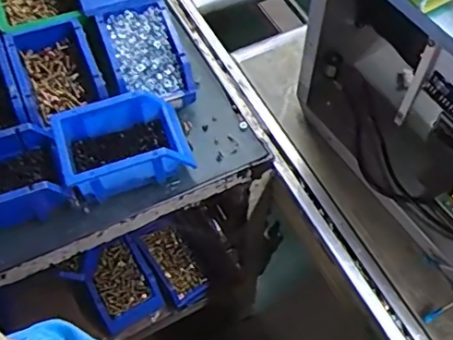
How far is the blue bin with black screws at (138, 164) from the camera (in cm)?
70.1
